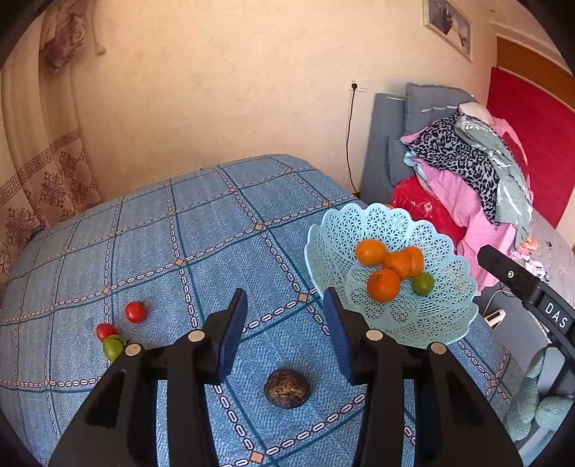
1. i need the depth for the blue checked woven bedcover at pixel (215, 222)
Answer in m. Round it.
approximately 0.34 meters
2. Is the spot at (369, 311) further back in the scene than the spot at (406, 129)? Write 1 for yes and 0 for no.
0
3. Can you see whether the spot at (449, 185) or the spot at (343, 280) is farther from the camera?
the spot at (449, 185)
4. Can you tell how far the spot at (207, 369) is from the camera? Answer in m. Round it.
approximately 0.06 meters
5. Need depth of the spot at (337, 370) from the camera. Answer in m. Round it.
approximately 0.18 meters
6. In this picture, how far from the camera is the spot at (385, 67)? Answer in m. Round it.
approximately 1.04 meters
